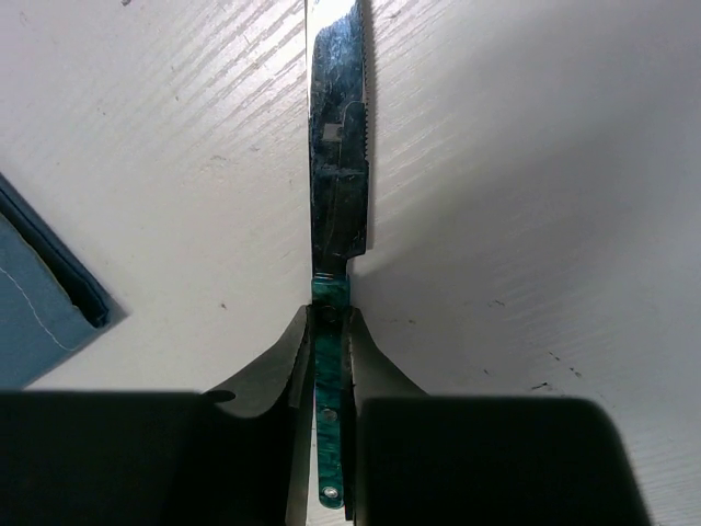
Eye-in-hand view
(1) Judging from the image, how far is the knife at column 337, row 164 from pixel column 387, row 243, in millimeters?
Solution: roughly 29 millimeters
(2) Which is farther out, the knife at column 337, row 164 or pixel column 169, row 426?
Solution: the knife at column 337, row 164
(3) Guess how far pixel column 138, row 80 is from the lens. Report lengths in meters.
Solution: roughly 0.125 meters
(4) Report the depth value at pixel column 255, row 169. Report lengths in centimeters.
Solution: roughly 13.0 centimeters
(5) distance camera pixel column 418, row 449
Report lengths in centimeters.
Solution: roughly 3.1 centimeters
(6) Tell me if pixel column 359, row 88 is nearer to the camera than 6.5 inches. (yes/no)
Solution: yes
